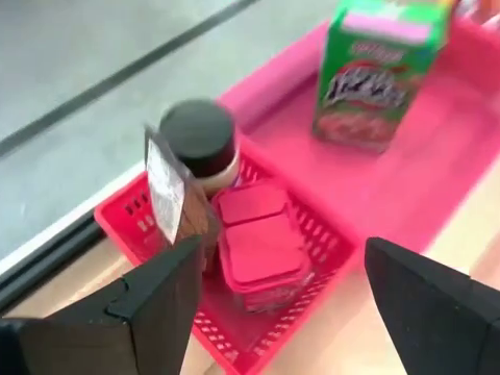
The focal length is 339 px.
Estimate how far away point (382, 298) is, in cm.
9.6
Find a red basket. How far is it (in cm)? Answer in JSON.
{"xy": [273, 302], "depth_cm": 20.8}
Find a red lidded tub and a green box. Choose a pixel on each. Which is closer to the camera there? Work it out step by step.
Red lidded tub: pixel (257, 245), depth ≈ 19.1 cm
Green box: pixel (377, 68), depth ≈ 23.8 cm
Comparison: 19.1 < 23.8
Closer: red lidded tub
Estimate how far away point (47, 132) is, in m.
1.41
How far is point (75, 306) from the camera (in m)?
0.06
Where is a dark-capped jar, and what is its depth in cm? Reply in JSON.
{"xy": [198, 133], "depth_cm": 19.7}
